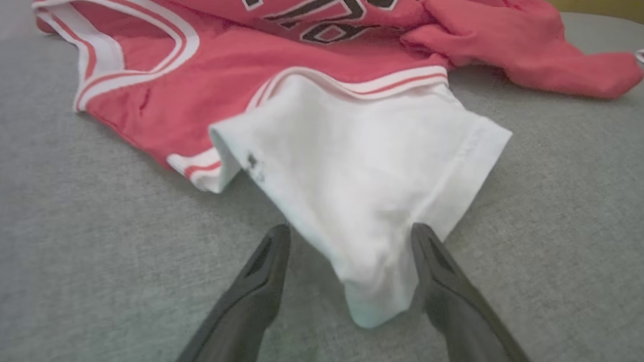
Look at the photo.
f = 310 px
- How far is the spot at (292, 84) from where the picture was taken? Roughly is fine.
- Roughly 13 cm from the viewpoint.
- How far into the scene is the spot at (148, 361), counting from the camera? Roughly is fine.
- The camera is 9 cm from the spot at (148, 361).
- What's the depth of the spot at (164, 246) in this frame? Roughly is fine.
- The camera is 11 cm from the spot at (164, 246).
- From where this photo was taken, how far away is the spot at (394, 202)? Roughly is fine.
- Close to 10 cm.
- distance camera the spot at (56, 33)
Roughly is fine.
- 23 cm, roughly.
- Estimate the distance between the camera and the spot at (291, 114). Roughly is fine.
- The spot at (291, 114) sits about 11 cm away.
